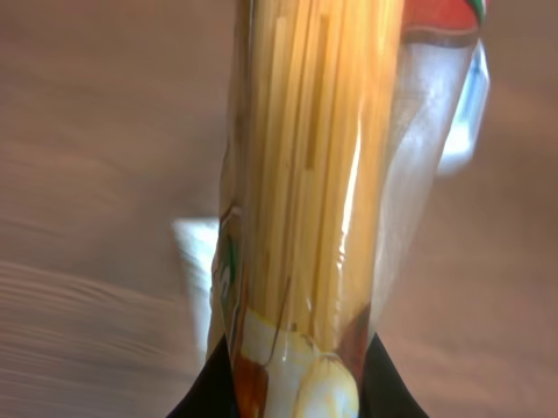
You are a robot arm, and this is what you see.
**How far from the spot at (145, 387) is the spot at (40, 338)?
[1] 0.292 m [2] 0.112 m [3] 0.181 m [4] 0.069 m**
2

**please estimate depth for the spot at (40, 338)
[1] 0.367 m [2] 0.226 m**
1

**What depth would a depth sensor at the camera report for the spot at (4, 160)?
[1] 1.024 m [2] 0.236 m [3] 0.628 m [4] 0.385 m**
4

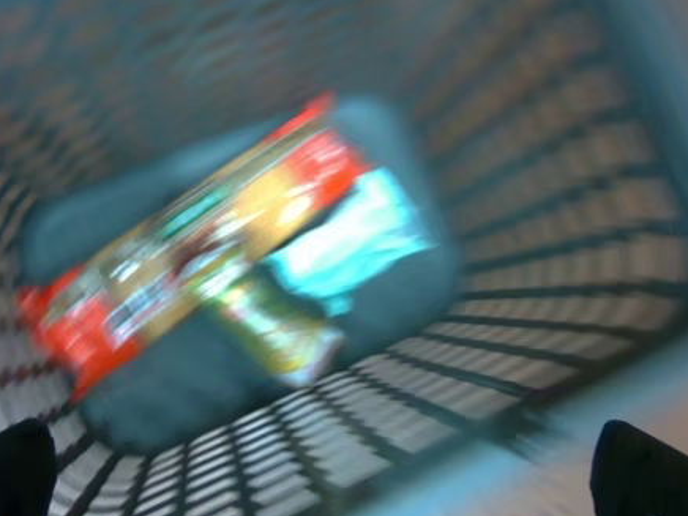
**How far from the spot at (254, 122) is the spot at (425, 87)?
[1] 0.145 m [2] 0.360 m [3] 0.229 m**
1

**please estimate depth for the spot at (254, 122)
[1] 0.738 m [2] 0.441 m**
2

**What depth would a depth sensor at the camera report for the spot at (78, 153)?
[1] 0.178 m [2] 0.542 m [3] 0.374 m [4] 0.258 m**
3

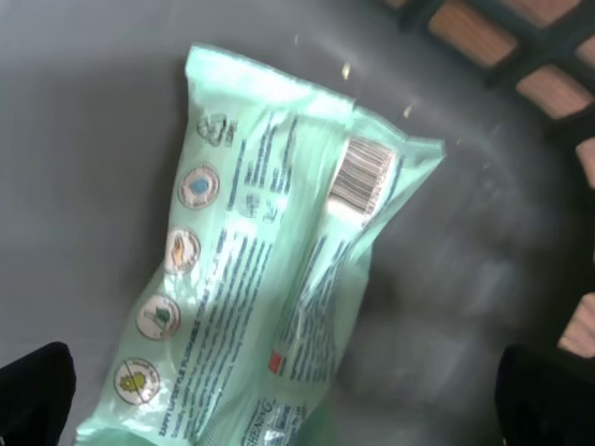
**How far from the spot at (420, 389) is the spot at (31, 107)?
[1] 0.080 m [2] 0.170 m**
2

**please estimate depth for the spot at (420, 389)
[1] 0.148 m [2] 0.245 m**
1

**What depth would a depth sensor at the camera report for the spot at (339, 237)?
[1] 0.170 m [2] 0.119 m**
2

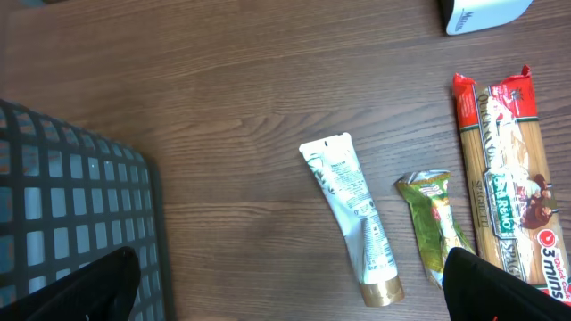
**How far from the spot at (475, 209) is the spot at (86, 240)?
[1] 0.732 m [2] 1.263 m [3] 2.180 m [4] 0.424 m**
4

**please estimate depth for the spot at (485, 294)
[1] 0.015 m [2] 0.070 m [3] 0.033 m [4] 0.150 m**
2

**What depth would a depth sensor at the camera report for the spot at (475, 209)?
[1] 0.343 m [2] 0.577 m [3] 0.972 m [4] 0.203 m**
1

